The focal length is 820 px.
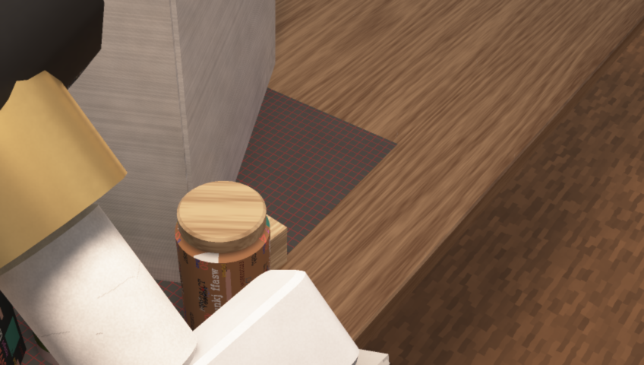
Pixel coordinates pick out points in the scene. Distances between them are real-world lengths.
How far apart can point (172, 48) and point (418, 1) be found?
0.615 metres

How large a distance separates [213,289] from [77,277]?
34.2 cm

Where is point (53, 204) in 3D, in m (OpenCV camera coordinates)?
(-0.078, 0.007, 0.239)

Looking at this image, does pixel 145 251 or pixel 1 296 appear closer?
pixel 1 296

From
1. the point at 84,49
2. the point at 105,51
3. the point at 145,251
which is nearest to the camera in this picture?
the point at 84,49

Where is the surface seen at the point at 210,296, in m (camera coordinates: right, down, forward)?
(-0.081, 0.083, 0.598)

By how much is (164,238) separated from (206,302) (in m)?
0.102

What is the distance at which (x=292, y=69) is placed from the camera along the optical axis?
3.198 ft

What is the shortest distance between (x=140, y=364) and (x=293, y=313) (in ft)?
0.183

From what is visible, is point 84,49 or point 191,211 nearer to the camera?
point 84,49

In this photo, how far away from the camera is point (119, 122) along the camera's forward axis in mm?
608

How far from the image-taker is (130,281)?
10.37 inches

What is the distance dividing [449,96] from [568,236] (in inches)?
32.46

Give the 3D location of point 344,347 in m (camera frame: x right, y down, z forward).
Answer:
(0.008, 0.059, 0.294)

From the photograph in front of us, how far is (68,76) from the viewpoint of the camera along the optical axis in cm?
27.6

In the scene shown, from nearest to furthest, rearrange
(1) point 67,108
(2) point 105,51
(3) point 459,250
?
1. (1) point 67,108
2. (2) point 105,51
3. (3) point 459,250

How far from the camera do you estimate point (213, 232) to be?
1.862ft

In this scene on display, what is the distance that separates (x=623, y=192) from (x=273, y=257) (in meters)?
1.257

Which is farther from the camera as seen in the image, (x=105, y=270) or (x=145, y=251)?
(x=145, y=251)

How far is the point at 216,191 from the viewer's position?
599 millimetres

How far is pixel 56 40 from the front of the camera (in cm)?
25.8

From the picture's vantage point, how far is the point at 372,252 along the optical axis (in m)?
0.754

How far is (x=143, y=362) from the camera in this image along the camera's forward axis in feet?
0.854
